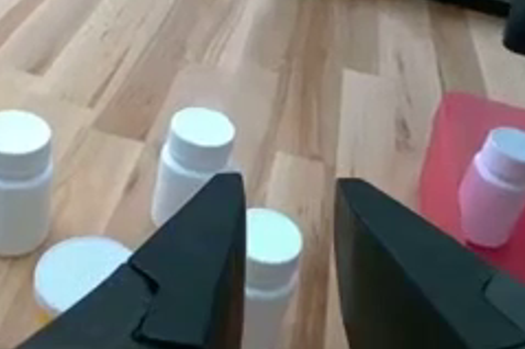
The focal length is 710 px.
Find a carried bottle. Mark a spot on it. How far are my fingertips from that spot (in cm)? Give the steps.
Where the fingertips would meet: pixel (299, 215), depth ≈ 11.0 cm
Carried bottle: pixel (12, 176), depth ≈ 34.9 cm
Ahead = object depth - fingertip depth = 34.9 - 11.0 = 23.9 cm
Right of the fingertips ≈ -11.9 cm
Down from the fingertips ≈ 2.3 cm
Distance = √(ahead² + right² + down²) = √(23.9² + (-11.9)² + 2.3²) = 26.8 cm
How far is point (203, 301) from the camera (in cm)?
7.0
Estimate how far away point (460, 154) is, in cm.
48.7
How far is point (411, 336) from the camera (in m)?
0.078
